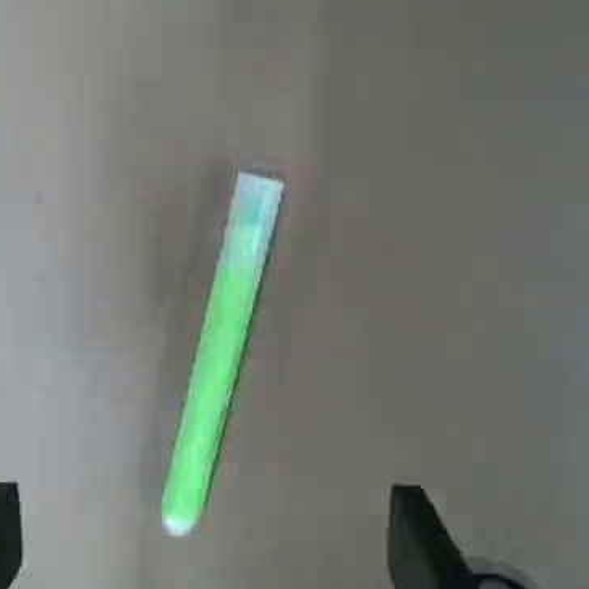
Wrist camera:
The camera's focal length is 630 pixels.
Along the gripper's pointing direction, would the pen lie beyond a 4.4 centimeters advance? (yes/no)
yes

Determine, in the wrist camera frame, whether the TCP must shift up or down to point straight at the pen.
It's up.

